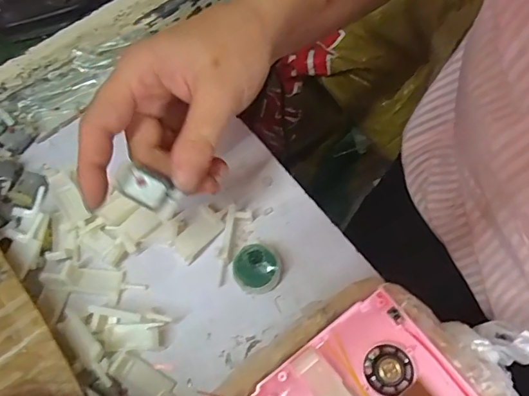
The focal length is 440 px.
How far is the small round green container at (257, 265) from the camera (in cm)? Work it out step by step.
Edges: (257, 243), (257, 294)
Physical size ≈ 3.6 cm
Size in pixels = 294 - 243 = 51 px
Depth = focal length * physical size / size in pixels = 440 * 3.6 / 51 = 31.1 cm
